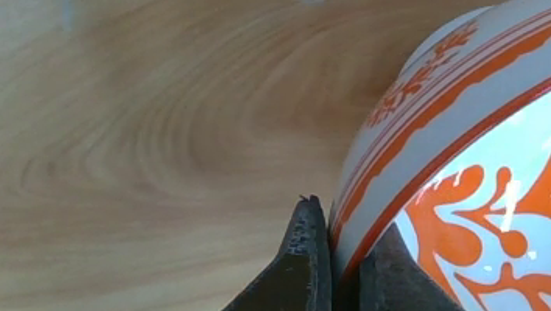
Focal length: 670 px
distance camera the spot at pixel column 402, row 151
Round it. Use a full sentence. The scene depth at the spot at pixel column 402, row 151 is 11 cm.
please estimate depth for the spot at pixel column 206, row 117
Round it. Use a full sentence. The depth of the spot at pixel column 206, row 117 is 17 cm.
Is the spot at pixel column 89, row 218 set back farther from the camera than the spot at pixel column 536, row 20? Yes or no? yes
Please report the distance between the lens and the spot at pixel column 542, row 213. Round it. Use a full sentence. The spot at pixel column 542, row 213 sits 16 cm from the camera.
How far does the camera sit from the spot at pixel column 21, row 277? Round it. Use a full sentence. The photo places the spot at pixel column 21, row 277 at a depth of 18 cm.
